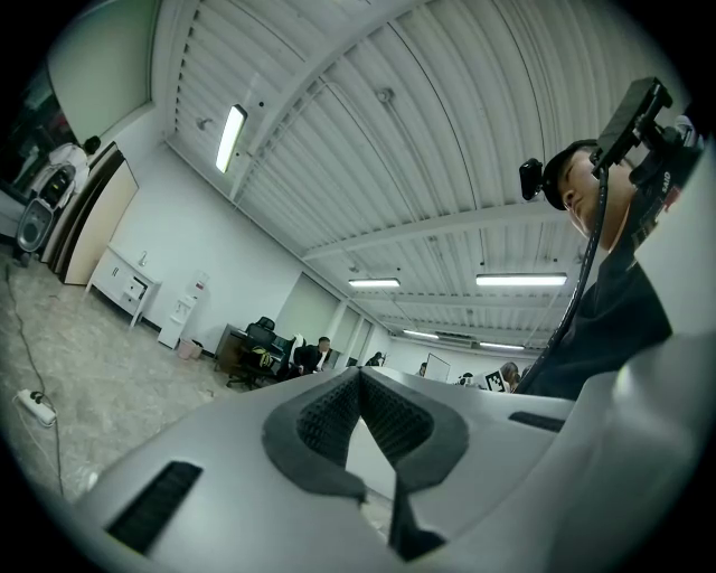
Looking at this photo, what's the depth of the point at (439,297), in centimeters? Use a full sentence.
Seen from the camera, the point at (439,297) lies at a depth of 347.6 centimeters.
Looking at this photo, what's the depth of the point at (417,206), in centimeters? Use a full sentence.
Seen from the camera, the point at (417,206) lies at a depth of 184.0 centimeters.
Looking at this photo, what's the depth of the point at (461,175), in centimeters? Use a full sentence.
Seen from the camera, the point at (461,175) lies at a depth of 132.0 centimeters.
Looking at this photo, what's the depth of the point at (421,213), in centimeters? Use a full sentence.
Seen from the camera, the point at (421,213) lies at a depth of 190.5 centimeters.
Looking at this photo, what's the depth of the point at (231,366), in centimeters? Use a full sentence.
Seen from the camera, the point at (231,366) lies at a depth of 228.1 centimeters.
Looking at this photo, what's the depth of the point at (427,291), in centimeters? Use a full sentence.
Seen from the camera, the point at (427,291) lies at a depth of 350.8 centimeters.
